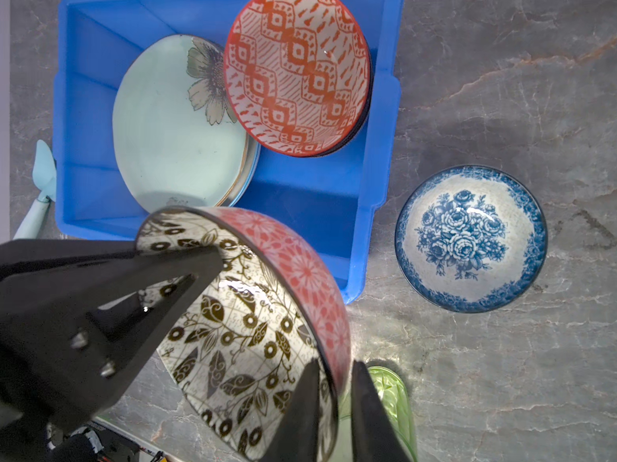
Which object, the surface at 586,405 or the surface at 45,75, has more distance to the camera?
The surface at 45,75.
Which object, the surface at 588,179 or the surface at 261,345, has more distance to the camera?
The surface at 588,179.
Which object, the surface at 83,393 or the surface at 454,76, has more distance to the camera?
The surface at 454,76.
distance from camera to the surface at 519,26?
229 mm.
What's the as-the-crow-flies distance from the surface at 588,179 to the surface at 519,26?
149 mm.
